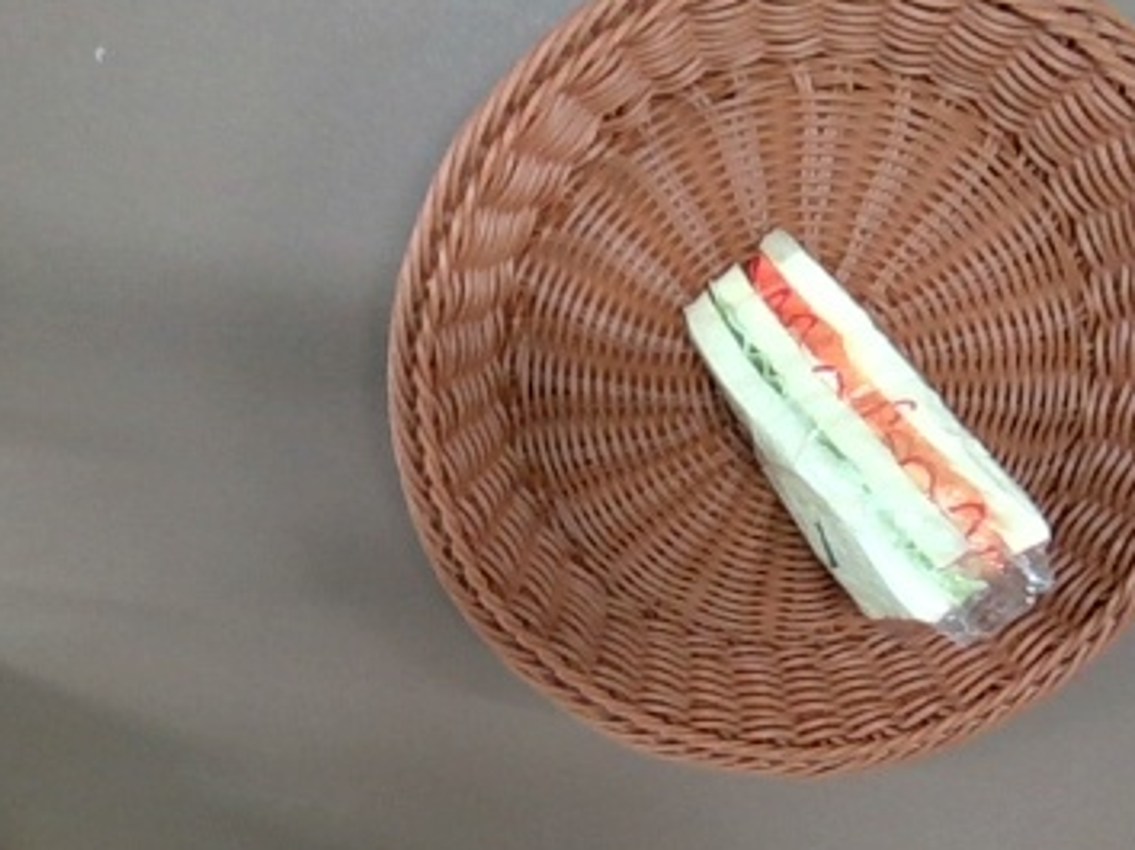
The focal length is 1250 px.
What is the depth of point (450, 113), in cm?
44.6
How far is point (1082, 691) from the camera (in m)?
0.52
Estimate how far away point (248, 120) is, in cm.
44.9
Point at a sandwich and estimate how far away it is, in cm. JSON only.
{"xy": [860, 437], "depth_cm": 39.7}
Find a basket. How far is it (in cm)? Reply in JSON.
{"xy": [492, 453], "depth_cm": 46.8}
